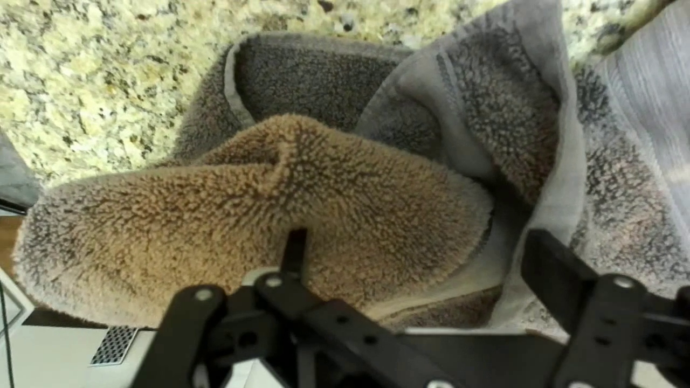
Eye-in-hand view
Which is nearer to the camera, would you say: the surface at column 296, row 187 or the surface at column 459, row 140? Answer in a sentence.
The nearer to the camera, of the surface at column 296, row 187 and the surface at column 459, row 140, is the surface at column 296, row 187.

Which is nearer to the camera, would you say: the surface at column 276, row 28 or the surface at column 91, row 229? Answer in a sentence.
The nearer to the camera, of the surface at column 276, row 28 and the surface at column 91, row 229, is the surface at column 91, row 229.

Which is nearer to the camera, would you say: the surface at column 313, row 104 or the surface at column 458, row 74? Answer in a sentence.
The nearer to the camera, of the surface at column 313, row 104 and the surface at column 458, row 74, is the surface at column 458, row 74.

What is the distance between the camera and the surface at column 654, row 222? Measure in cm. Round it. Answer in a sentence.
Seen from the camera, the surface at column 654, row 222 lies at a depth of 18 centimeters.

